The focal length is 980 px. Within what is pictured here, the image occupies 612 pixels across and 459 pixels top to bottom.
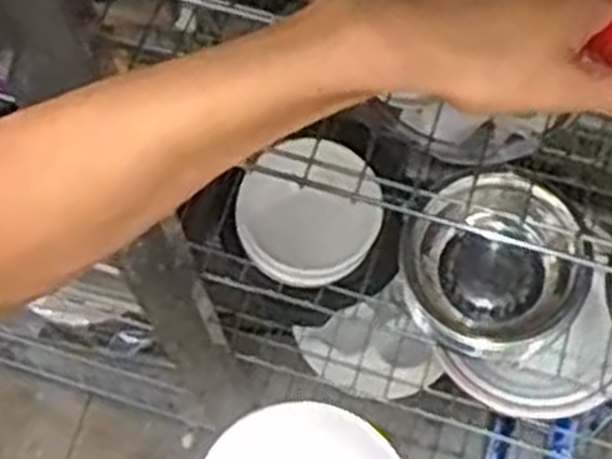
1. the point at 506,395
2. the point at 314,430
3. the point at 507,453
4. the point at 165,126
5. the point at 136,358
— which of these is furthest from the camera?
the point at 136,358

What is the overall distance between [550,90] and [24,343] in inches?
48.25

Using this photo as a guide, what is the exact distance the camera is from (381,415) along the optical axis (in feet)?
4.668

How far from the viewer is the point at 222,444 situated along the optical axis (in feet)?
1.600

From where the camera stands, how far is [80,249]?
423mm

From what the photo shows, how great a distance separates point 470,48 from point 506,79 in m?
0.020

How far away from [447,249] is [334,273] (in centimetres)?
10.0

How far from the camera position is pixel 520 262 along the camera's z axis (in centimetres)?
83.3

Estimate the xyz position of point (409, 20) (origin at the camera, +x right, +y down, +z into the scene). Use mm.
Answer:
(42, -85, 401)

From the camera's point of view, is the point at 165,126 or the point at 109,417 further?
the point at 109,417

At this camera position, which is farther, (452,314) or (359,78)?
(452,314)

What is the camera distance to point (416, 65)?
1.310ft

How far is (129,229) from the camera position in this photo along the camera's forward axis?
1.397 feet

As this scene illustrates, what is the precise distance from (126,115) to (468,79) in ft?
0.460

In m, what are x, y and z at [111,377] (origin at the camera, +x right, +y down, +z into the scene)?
(-0.290, 0.220, 1.471)

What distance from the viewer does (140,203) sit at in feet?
1.364

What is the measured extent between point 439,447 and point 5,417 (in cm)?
73.4

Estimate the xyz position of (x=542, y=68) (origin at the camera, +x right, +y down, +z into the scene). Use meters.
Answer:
(0.098, -0.067, 0.406)

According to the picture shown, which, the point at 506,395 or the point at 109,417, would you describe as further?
the point at 109,417

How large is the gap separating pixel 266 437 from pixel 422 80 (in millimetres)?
198

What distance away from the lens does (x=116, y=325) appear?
1.446 m

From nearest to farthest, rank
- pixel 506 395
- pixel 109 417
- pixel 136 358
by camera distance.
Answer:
pixel 506 395
pixel 136 358
pixel 109 417

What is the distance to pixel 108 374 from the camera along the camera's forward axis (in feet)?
4.833
